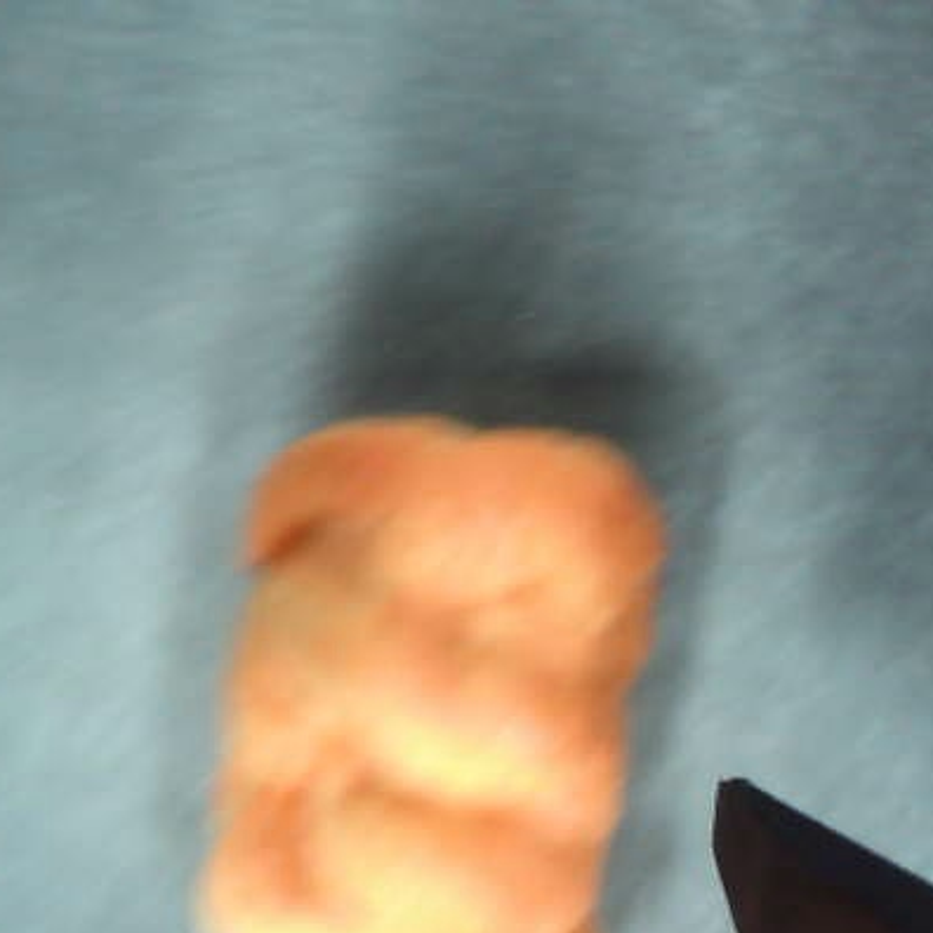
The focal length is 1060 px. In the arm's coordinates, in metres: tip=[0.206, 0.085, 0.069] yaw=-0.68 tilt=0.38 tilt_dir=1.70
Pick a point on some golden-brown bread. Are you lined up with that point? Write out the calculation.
Golden-brown bread: at (427, 755)
Where the gripper would land: (343, 808)
Gap right in the picture ≈ 0.009 m
Gap up in the picture ≈ 0.008 m
Picture right, in the arm's axes = (cos(yaw), sin(yaw)) = (cos(-0.68), sin(-0.68)) = (0.778, -0.629)
Picture up, in the arm's axes = (-sin(yaw), cos(yaw)) = (0.629, 0.778)
Move = gap right × picture right + gap up × picture up = 0.009 × (0.778, -0.629) + 0.008 × (0.629, 0.778) = (0.012, 0.001) m
Target = tip + move = (0.206, 0.085) + (0.012, 0.001) = (0.218, 0.086) m
Distance to move = √(0.012² + 0.001²) = 0.012 m
Lined up (within 0.02 m)? 0.012 < 0.02, so yes
